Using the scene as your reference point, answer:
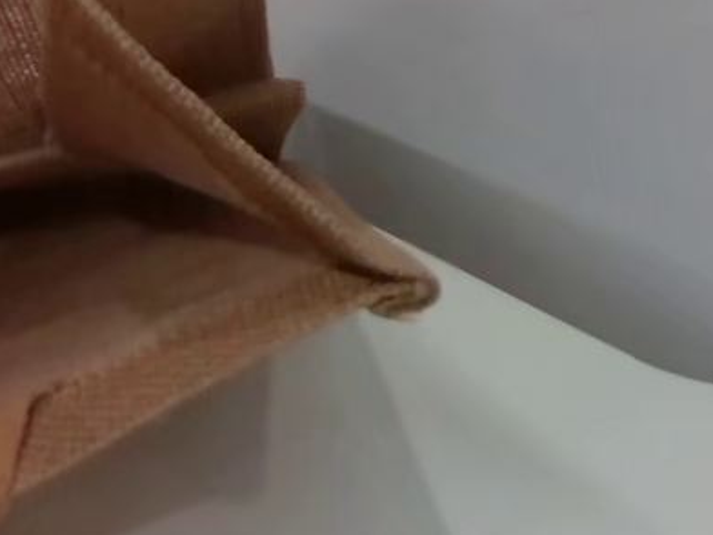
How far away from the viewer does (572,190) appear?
0.393m

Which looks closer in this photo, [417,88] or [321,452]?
[321,452]

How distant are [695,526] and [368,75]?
238 mm

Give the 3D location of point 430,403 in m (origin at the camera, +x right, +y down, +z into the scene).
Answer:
(0.022, 0.040, 0.322)

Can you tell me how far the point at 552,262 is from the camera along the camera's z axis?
0.412 m

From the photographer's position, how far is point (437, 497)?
11.38 inches

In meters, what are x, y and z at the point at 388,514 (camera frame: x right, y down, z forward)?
(0.008, 0.064, 0.283)

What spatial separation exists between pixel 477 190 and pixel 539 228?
3.2 centimetres

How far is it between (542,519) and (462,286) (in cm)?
11.0

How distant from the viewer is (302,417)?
316 millimetres

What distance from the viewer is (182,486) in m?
0.291

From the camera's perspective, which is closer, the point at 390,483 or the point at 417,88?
the point at 390,483

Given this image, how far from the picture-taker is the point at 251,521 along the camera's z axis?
0.920 feet

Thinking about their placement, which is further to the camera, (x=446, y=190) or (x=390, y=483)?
(x=446, y=190)

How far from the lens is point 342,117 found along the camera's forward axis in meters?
0.474

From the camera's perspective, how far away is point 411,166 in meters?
0.452

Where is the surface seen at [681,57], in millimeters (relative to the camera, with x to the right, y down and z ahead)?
(99, -64, 340)

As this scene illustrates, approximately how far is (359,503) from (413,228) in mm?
198

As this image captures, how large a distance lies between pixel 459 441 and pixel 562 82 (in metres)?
0.140

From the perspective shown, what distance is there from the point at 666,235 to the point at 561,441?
0.316 feet

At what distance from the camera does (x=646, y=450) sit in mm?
306
